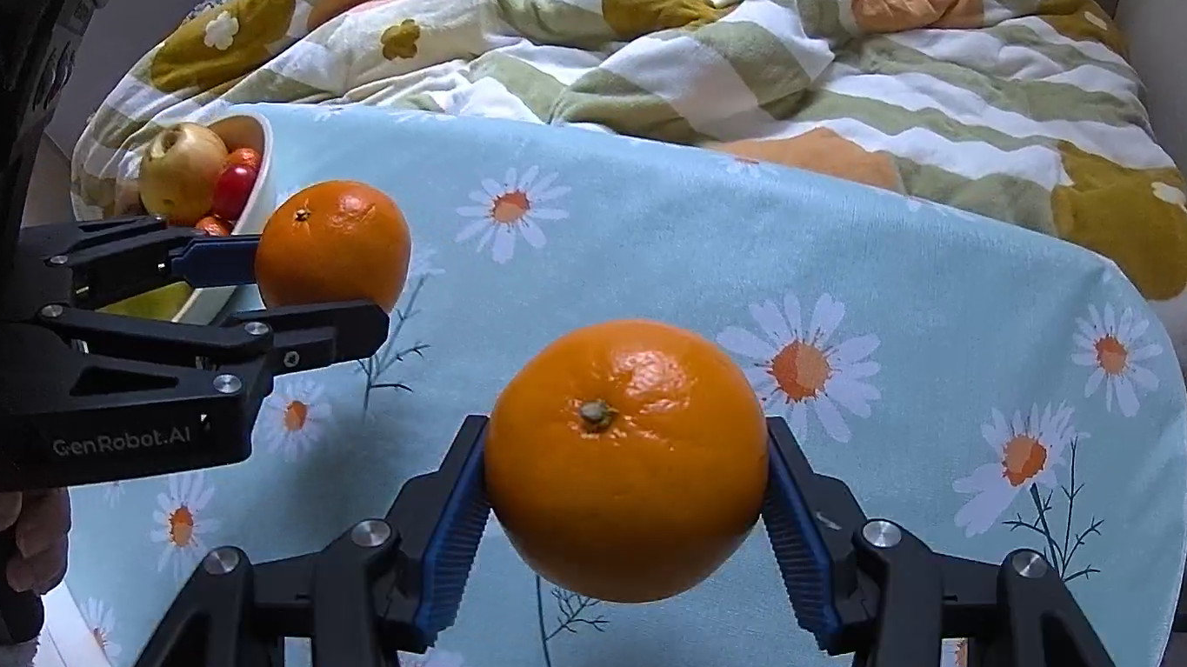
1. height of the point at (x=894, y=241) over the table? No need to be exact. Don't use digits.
Zero millimetres
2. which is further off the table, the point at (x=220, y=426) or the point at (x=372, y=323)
The point at (x=220, y=426)
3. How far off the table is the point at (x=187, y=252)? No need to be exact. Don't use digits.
Ninety millimetres
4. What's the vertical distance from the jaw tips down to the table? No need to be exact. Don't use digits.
Fifty-four millimetres
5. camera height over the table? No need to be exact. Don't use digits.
One hundred eighty-three millimetres
